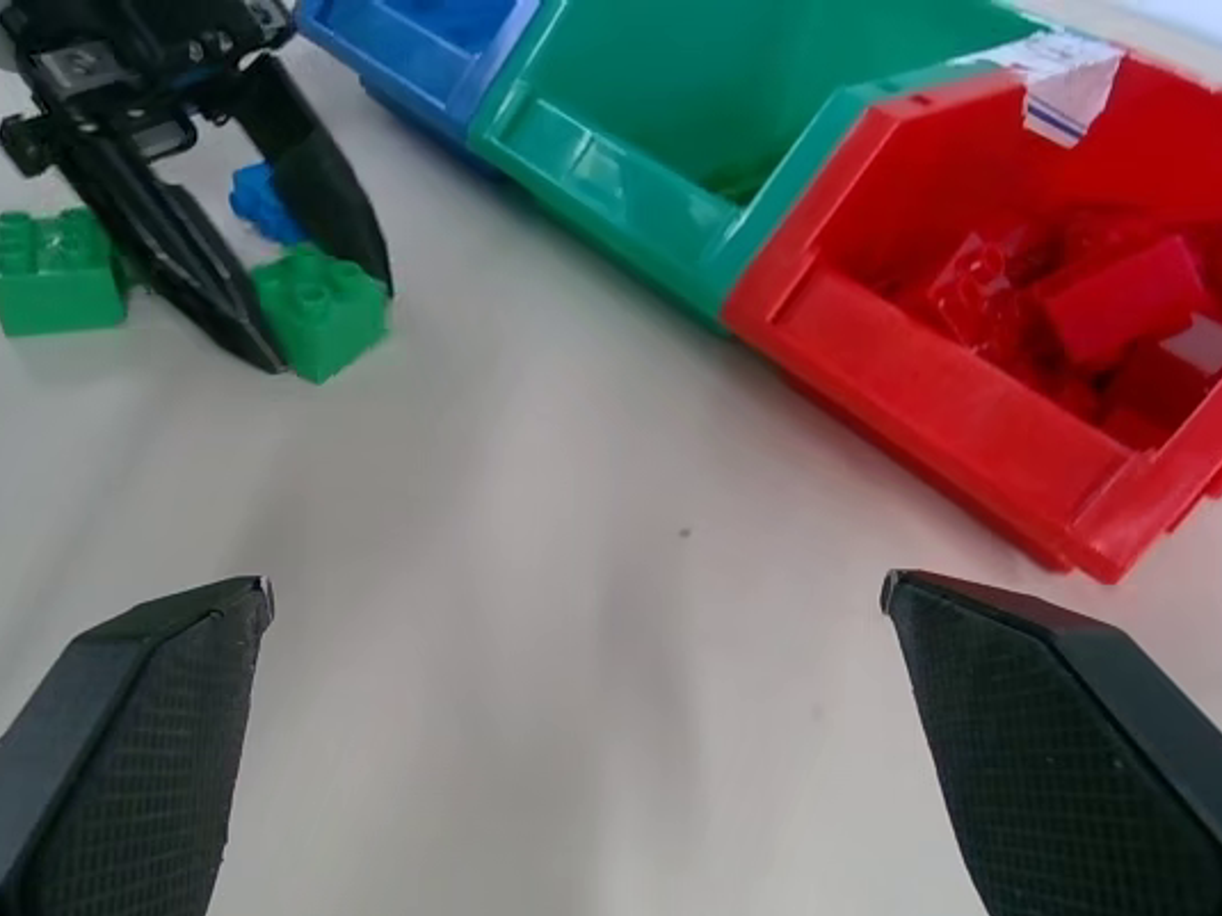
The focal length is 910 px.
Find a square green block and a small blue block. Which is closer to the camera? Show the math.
Square green block: pixel (320, 302), depth ≈ 24.1 cm
Small blue block: pixel (256, 204), depth ≈ 29.0 cm
Depths: 24.1 < 29.0
Answer: square green block
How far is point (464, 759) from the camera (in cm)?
17.5
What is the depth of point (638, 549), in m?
0.218
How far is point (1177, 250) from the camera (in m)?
0.217
